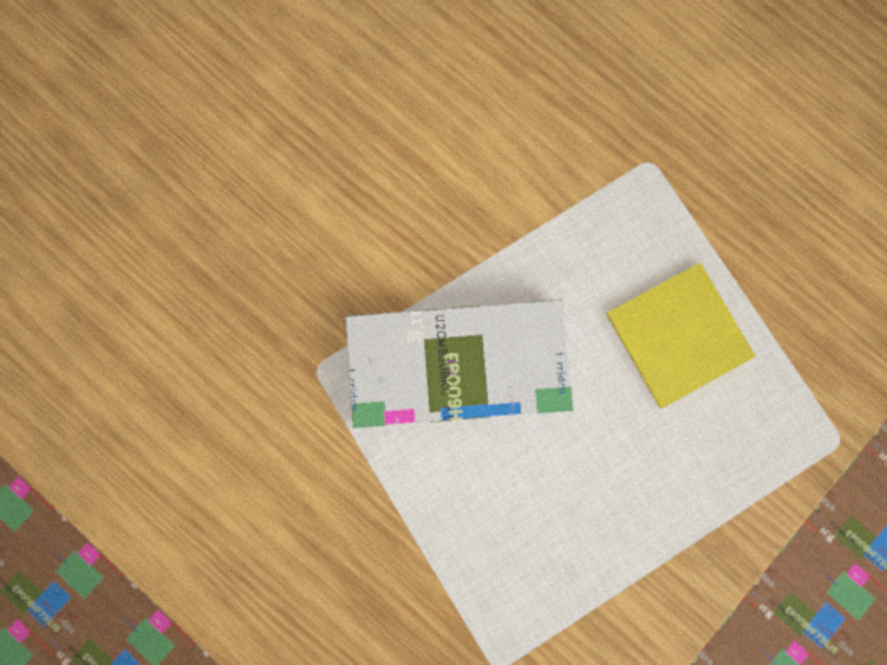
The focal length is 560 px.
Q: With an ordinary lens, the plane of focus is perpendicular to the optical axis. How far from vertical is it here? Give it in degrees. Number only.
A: 85
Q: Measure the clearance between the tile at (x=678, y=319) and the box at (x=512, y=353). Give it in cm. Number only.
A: 3.9
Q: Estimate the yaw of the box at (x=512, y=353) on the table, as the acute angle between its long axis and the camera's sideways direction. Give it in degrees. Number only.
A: 4
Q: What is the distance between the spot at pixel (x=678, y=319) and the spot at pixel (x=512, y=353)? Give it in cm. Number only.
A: 14.2
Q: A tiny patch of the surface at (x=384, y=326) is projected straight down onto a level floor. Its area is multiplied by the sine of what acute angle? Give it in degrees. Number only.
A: 90
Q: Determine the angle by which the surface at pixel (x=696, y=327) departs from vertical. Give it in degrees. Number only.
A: 90
